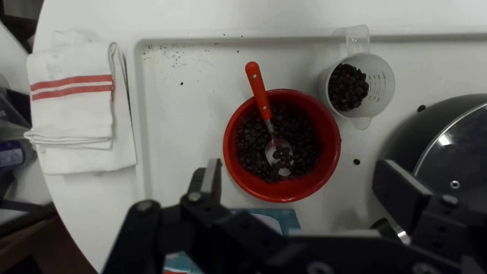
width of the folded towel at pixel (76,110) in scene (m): 0.144
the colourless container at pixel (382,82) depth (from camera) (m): 0.353
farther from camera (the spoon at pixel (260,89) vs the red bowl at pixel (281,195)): red bowl
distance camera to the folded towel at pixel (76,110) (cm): 40.2
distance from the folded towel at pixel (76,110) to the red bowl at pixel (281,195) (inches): 12.6
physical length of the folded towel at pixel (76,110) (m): 0.209
